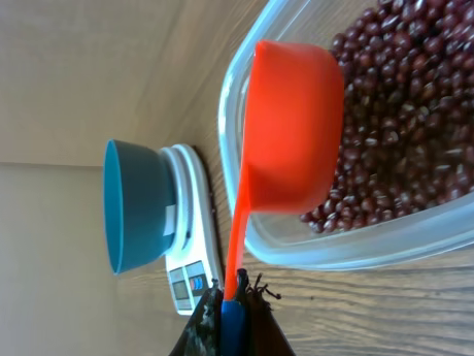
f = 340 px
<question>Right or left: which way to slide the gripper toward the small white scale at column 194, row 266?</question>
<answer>left</answer>
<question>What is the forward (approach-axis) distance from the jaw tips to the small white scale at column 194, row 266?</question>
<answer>9.7 in</answer>
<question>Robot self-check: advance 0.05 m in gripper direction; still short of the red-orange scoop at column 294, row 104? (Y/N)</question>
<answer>N</answer>
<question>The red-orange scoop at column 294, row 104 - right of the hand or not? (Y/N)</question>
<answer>Y</answer>
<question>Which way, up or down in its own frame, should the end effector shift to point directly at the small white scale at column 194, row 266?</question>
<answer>down</answer>
